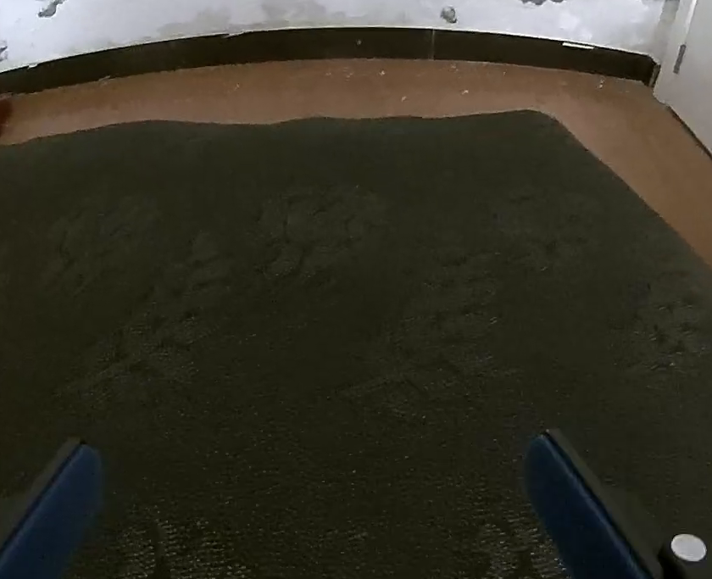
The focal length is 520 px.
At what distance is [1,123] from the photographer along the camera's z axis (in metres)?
1.30

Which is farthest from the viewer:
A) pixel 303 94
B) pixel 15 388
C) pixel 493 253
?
pixel 303 94

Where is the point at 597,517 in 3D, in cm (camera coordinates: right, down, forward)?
(4.3, 3.9, 7.7)

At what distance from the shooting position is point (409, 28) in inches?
56.98

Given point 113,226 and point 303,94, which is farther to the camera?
point 303,94

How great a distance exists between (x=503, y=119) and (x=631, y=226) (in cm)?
16.3

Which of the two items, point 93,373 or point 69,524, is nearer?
point 69,524

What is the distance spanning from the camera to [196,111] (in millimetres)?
1315

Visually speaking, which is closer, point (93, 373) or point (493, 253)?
point (93, 373)

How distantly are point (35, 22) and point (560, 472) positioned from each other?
1.83 metres

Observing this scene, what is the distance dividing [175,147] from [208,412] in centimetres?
25.6

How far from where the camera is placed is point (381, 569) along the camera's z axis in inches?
8.16

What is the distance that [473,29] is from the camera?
4.784ft

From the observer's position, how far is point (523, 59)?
1526 mm

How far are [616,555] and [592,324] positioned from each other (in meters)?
0.26

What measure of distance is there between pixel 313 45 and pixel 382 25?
22.2 cm

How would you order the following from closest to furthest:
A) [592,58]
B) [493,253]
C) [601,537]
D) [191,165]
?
[601,537], [493,253], [191,165], [592,58]

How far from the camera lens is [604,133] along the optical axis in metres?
1.31

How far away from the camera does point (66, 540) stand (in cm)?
8.3

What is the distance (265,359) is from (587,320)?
0.20m

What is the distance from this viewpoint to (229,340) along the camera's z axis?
28.7 cm

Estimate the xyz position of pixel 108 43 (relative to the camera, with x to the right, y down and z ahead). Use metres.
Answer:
(-0.772, -0.792, 1.389)

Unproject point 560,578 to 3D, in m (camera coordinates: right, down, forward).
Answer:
(0.098, 0.133, 0.202)
